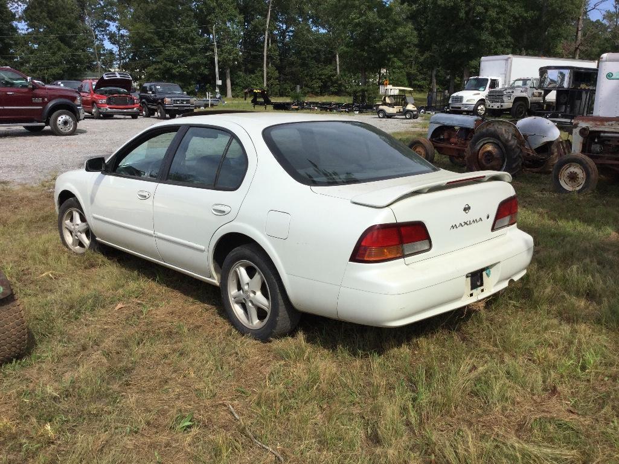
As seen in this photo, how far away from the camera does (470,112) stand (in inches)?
1190

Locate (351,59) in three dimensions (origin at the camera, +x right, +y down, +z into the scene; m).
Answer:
(3.34, -13.66, 42.44)

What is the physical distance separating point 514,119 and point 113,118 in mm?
20076

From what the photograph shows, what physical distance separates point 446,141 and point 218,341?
8.15 m

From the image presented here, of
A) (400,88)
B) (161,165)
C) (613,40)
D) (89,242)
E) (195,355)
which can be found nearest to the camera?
(195,355)

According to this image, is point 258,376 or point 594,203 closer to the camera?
point 258,376

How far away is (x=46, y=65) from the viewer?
220ft

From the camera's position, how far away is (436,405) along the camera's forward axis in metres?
2.82

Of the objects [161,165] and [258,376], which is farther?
[161,165]

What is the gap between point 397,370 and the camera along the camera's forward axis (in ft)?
10.5

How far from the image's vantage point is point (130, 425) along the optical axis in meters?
2.76

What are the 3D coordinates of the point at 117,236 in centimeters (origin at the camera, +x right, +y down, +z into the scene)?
(-170, 4, 473)

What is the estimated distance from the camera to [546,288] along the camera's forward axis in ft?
13.7

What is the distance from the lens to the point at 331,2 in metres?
51.2

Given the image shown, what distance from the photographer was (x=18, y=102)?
16.1 m

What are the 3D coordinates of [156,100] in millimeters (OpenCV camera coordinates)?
(-7530, -6489, 26438)

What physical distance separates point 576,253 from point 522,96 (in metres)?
25.0

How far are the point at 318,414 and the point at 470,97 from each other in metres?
29.9

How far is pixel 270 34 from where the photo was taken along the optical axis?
7225cm

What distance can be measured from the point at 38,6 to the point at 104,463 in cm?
8146

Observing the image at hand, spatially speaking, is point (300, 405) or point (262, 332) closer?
point (300, 405)

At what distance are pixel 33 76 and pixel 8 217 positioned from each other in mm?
70570

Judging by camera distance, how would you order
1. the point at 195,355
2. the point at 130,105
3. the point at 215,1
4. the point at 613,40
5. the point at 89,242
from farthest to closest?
the point at 215,1
the point at 613,40
the point at 130,105
the point at 89,242
the point at 195,355
